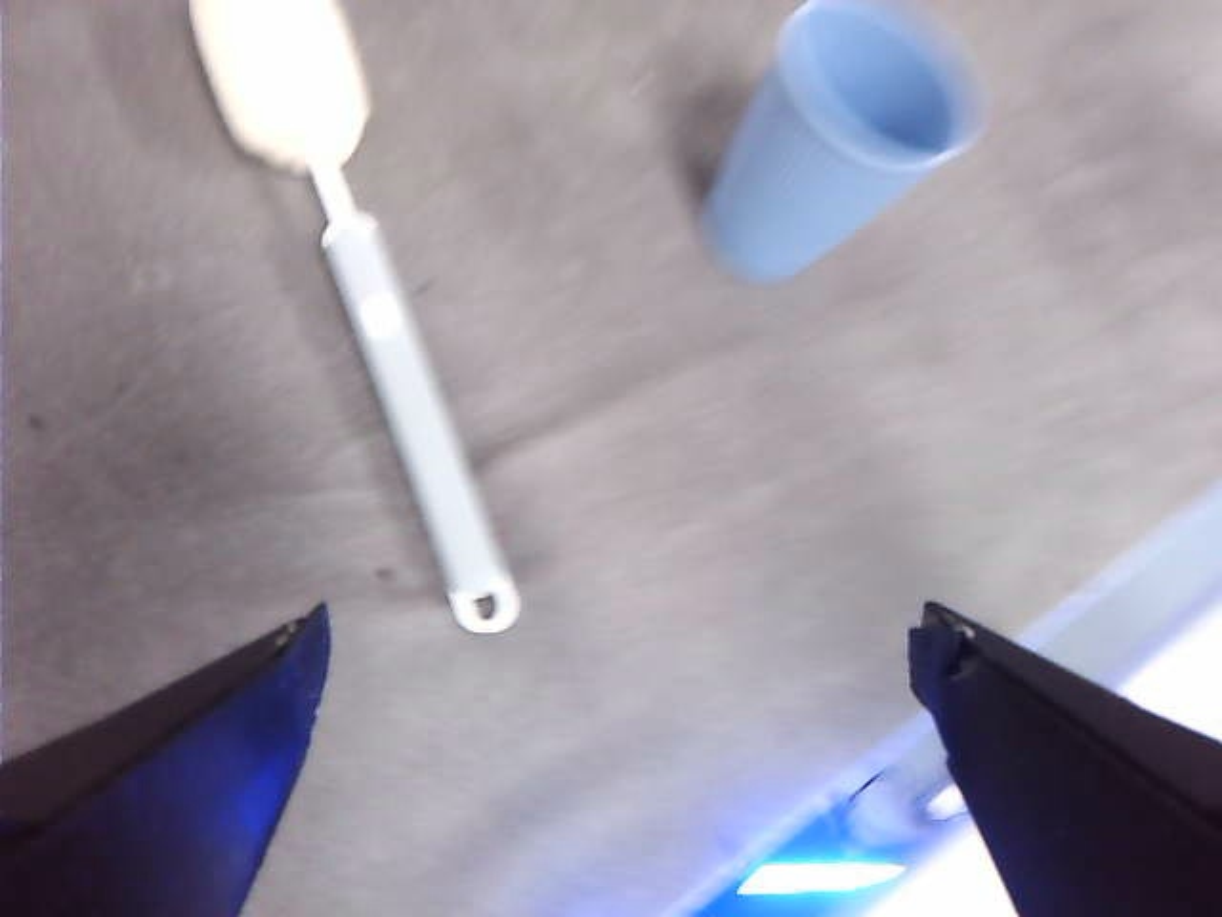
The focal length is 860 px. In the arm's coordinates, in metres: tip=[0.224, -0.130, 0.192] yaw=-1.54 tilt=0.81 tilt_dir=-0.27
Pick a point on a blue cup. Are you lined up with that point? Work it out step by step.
Blue cup: at (863, 106)
Going straight down, the gripper lands at: (466, 744)
Offset right in the image ≈ 0.140 m
Offset up in the image ≈ 0.254 m
Image right, in the arm's axes = (cos(yaw), sin(yaw)) = (cos(-1.54), sin(-1.54)) = (0.031, -1.000)
Image up, in the arm's axes = (-sin(yaw), cos(yaw)) = (1.000, 0.031)
Move = offset right * image right + offset up * image up = 0.140 * (0.031, -1.000) + 0.254 * (1.000, 0.031) = (0.258, -0.132) m
Target = tip + move = (0.224, -0.130) + (0.258, -0.132) = (0.482, -0.262) m
Length of the move = sqrt(0.258^2 + (-0.132)^2) = 0.290 m
Lined up (within 0.02 m)? 0.290 >= 0.02, so no
